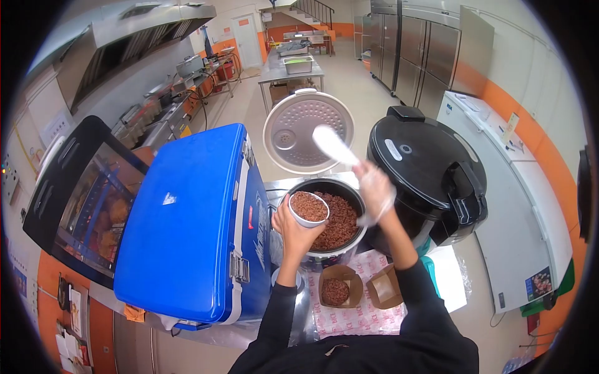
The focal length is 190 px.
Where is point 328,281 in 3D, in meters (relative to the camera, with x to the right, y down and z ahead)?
(0.090, 0.276, 0.557)

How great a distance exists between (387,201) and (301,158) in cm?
31.9

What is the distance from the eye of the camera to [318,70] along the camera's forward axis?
182.9 centimetres

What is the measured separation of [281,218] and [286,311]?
210mm

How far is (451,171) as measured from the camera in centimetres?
35.1

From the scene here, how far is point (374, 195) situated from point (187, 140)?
0.520m

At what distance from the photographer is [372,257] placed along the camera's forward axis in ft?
2.012

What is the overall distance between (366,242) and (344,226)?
158 mm

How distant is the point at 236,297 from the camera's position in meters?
0.270

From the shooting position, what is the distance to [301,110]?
460 mm

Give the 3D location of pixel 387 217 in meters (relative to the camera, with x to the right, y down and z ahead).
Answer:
(0.151, 0.040, 0.306)

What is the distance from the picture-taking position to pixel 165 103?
6.008ft

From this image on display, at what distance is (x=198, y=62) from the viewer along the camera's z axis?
2491 mm

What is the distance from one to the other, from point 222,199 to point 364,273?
503 mm

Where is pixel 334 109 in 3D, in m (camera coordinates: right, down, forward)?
(0.093, -0.223, 0.467)

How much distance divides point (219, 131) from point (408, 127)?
0.550 metres

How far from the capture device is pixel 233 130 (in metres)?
0.484

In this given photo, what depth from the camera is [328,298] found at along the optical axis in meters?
0.510
